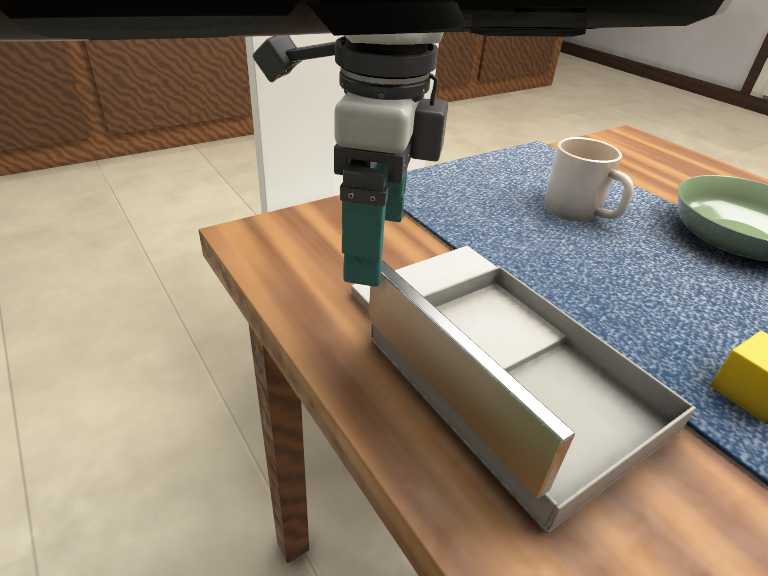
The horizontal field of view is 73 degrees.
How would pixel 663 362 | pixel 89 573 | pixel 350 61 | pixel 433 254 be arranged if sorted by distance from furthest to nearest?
1. pixel 89 573
2. pixel 433 254
3. pixel 663 362
4. pixel 350 61

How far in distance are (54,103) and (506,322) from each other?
7.911 feet

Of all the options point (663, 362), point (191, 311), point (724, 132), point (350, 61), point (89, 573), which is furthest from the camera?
point (724, 132)

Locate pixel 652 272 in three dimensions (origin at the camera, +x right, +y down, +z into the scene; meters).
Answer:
(0.310, -0.018, 0.599)

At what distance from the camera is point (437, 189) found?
73.6cm

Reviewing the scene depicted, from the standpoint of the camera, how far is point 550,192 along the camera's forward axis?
693 mm

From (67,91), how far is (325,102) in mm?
1725

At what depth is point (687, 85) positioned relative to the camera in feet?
13.129

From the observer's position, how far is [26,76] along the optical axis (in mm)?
2093

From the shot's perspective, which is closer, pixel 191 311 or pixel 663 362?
pixel 663 362

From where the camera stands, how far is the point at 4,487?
1.128 metres

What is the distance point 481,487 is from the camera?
0.373 metres

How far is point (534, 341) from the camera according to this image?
48.3 centimetres

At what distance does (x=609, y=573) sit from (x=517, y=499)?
0.069 m

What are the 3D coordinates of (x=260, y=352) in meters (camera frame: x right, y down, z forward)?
(-0.166, 0.086, 0.696)

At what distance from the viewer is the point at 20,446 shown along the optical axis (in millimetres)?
1210

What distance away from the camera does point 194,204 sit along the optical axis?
84.98 inches

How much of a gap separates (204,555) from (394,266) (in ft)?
2.656

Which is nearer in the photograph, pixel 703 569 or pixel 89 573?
pixel 703 569

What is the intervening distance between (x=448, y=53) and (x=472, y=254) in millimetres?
2968

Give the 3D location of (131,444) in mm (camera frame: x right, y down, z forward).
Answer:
(-599, 372, 1232)

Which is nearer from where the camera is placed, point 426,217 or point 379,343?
point 379,343

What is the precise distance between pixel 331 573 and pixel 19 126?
7.233ft
